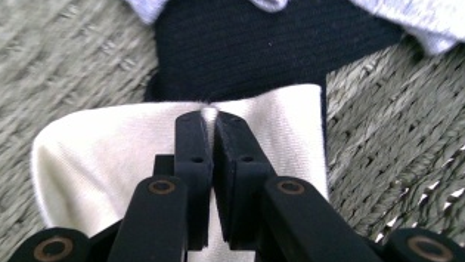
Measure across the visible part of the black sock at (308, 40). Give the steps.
Physical size ≈ 10.1 cm
Endpoints: (155, 37), (397, 42)
Size in pixels = √((397 − 155)² + (42 − 37)²) = 242 px
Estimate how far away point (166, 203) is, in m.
0.069
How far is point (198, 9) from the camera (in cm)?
11.5
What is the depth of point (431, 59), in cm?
14.2
